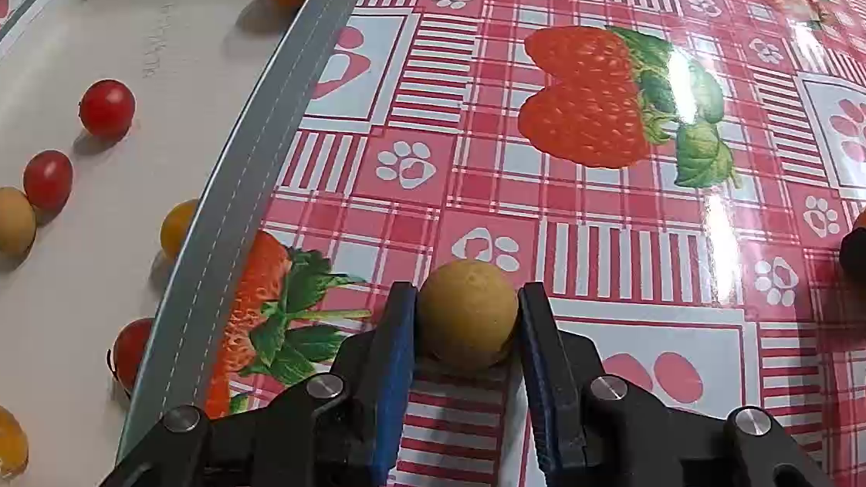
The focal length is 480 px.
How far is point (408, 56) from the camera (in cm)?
18.5
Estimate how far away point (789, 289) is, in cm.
13.0
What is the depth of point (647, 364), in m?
0.12
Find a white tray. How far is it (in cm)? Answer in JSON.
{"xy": [170, 15], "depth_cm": 20.0}
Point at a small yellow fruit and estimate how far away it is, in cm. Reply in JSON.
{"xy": [465, 300], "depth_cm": 10.7}
